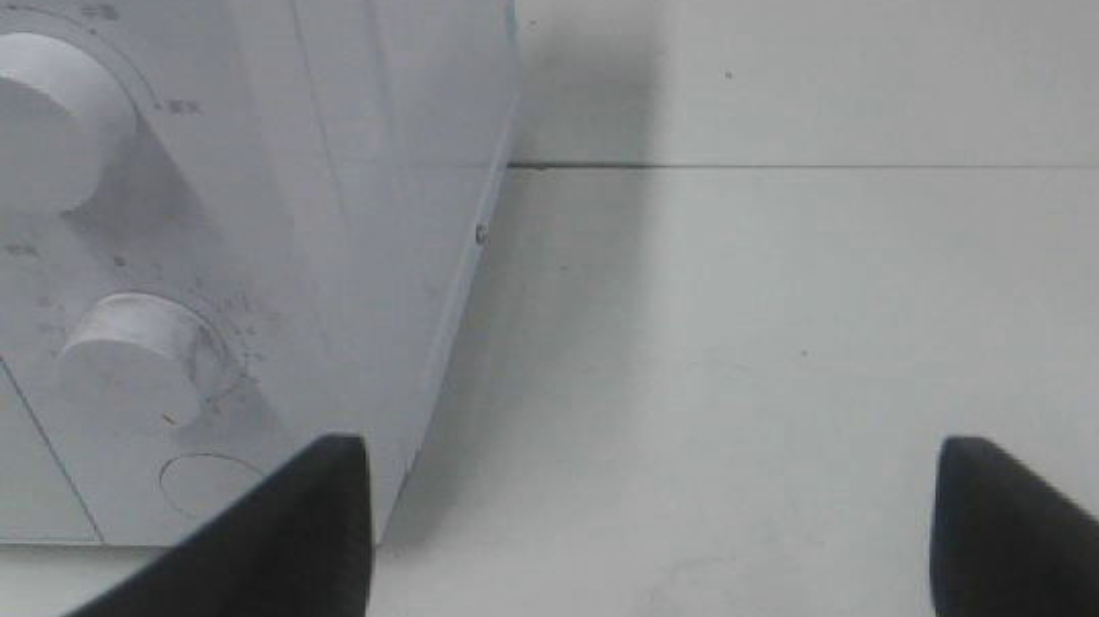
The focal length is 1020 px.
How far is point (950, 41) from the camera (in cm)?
64.9
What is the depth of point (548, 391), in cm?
41.3
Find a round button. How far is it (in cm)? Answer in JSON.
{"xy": [66, 111], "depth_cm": 21.7}
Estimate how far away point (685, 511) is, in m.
0.365
